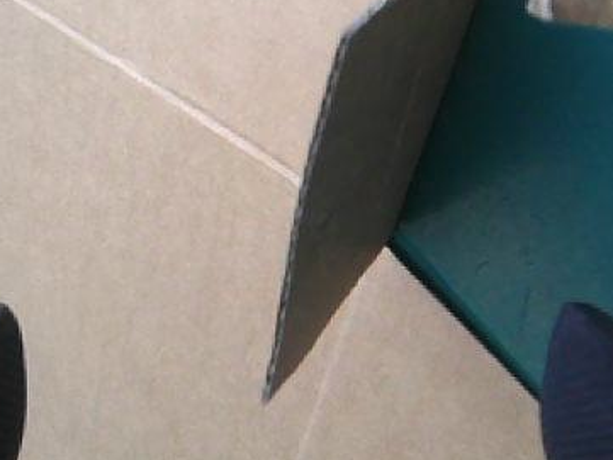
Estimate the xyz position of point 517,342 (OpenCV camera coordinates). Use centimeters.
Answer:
(5.5, 2.9, 22.9)

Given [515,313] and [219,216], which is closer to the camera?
[515,313]

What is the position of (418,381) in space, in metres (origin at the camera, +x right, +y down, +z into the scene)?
(0.033, 0.044, 0.254)

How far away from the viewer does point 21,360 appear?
0.125m

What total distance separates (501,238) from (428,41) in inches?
2.63

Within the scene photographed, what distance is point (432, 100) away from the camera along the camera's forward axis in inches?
8.14

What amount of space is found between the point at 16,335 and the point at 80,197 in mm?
216

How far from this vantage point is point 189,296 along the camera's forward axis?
308mm

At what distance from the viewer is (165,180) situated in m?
0.295

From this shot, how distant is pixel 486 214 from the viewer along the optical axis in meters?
0.221

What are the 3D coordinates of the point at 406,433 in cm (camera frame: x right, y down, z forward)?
(3.0, 6.1, 26.4)

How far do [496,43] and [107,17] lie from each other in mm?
146

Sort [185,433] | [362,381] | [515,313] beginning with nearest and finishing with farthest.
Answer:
1. [515,313]
2. [362,381]
3. [185,433]

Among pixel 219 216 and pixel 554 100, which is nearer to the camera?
pixel 554 100

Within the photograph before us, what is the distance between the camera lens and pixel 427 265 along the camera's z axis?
23.8cm

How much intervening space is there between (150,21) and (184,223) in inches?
2.82

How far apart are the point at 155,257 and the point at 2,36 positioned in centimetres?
11.1

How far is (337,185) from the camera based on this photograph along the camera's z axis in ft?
0.527

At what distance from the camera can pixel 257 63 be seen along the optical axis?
0.251m

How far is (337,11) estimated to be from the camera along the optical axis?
228 millimetres

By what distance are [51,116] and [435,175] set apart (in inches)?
6.67

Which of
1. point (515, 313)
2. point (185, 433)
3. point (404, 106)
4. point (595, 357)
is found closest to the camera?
point (595, 357)
